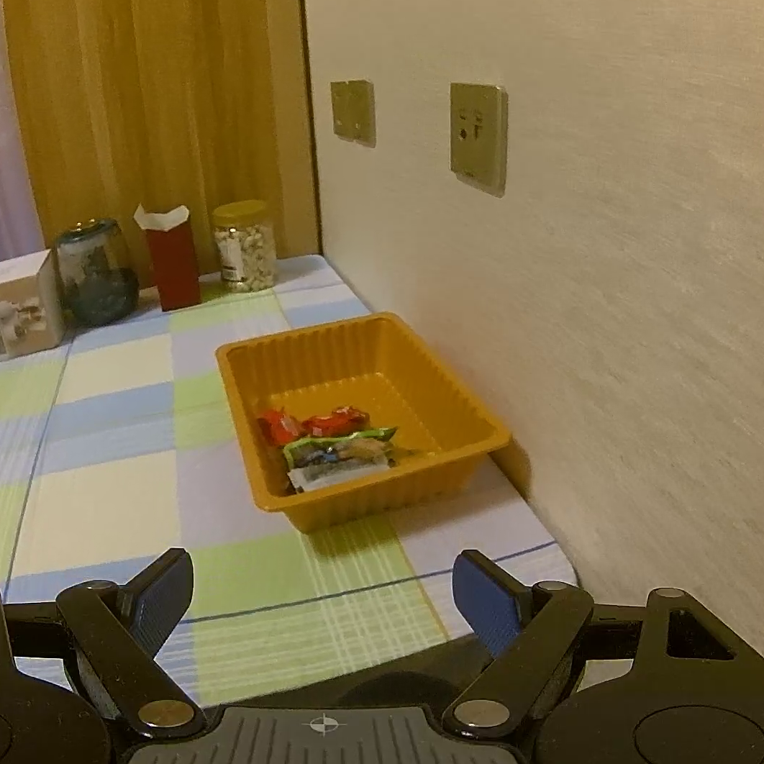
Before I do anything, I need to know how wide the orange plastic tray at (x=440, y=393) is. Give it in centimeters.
21 cm
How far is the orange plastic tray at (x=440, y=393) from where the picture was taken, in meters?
0.51 m
